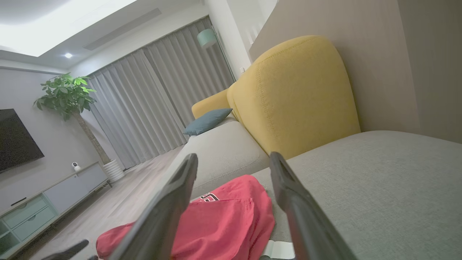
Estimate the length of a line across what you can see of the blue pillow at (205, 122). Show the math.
True span ≈ 51.7 cm
Edge pixels: (187, 134), (229, 108)
Span in pixels = sqrt((229 - 187)^2 + (134 - 108)^2) = 49 px
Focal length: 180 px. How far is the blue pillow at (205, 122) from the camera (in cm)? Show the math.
Distance = focal length * true span / span in pixels = 180 * 51.7 / 49 = 189.9 cm
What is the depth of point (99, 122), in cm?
370.8
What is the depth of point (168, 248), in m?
0.067
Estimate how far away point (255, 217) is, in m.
0.266
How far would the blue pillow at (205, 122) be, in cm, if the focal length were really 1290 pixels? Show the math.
Distance = focal length * true span / span in pixels = 1290 * 51.7 / 49 = 1361.1 cm
